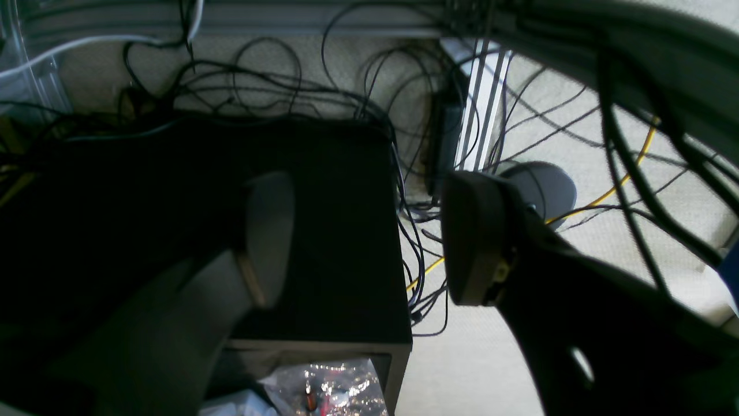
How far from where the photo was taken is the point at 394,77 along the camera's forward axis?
595 millimetres

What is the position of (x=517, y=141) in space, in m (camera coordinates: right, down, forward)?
(0.308, -0.151, 0.680)

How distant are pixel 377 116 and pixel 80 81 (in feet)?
1.936

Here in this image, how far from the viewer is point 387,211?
0.385 metres

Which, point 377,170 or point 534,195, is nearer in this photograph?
point 377,170

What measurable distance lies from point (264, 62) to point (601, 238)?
0.902 metres

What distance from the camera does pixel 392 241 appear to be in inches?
13.42

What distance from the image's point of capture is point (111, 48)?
0.571 meters

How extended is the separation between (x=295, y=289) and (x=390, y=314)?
8.7cm

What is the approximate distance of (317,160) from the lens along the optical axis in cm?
48.4

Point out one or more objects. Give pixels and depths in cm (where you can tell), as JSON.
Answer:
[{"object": "crinkled clear plastic bag", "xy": [329, 387]}, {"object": "black box-shaped case", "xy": [323, 230], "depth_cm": 34.7}]

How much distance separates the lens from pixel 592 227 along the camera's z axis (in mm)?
798

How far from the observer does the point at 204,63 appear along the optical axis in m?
0.587

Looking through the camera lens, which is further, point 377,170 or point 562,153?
point 562,153

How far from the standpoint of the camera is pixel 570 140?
67.3 centimetres

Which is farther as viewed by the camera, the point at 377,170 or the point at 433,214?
the point at 433,214

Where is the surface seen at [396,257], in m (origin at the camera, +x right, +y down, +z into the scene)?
(0.021, 0.048, 0.322)

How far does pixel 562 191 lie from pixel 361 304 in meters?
0.625
